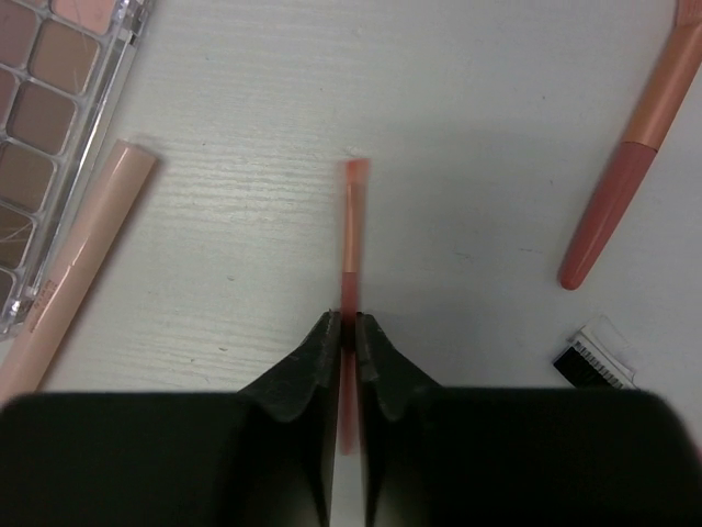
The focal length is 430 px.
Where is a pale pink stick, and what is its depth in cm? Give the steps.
Position in the image: (77, 264)
Endpoints: (54, 266), (90, 285)
Size in pixels = √((90 − 54)² + (285 − 266)²) = 41 px
Actual size ≈ 1.3 cm
Depth = focal length × actual size / size in pixels = 430 × 1.3 / 41 = 13.6 cm
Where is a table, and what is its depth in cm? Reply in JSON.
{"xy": [460, 87], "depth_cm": 14.1}
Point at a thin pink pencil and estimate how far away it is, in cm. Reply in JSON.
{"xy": [350, 230], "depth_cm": 14.7}
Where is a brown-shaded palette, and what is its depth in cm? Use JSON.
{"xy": [48, 121], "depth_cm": 14.2}
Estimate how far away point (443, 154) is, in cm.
14.3
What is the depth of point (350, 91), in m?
0.142
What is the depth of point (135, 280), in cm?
15.1
